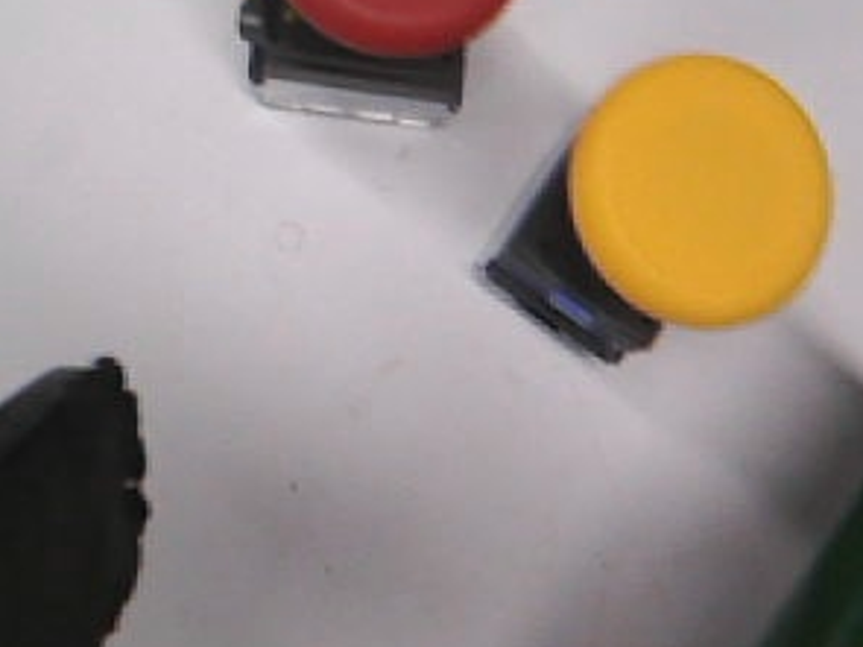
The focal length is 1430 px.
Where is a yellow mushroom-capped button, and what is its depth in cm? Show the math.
Location: (697, 180)
Endpoints: (699, 57), (699, 326)
Apparent span = 326 - 57 = 269 px
Actual span ~ 3.8 cm
Distance = focal length * actual span / apparent span = 1430 * 3.8 / 269 = 20.2 cm
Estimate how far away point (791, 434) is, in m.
0.274
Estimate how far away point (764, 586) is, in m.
0.268
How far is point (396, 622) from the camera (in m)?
0.251
